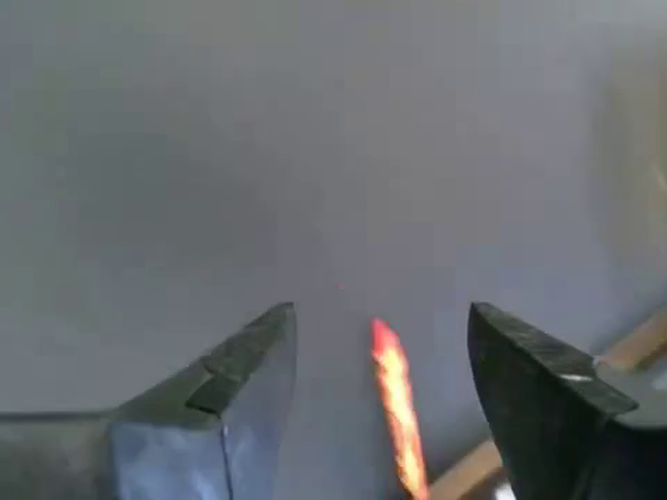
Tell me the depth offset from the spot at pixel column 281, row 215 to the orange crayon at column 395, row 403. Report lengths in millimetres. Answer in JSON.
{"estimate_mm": 38}
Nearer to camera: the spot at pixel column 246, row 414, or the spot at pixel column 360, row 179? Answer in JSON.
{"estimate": "spot at pixel column 246, row 414"}
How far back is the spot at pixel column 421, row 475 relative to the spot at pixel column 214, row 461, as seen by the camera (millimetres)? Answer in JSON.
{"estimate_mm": 175}
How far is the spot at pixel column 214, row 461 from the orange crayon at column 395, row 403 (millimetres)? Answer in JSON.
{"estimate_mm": 174}
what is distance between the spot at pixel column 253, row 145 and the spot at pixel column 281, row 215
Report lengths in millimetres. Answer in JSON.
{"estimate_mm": 29}
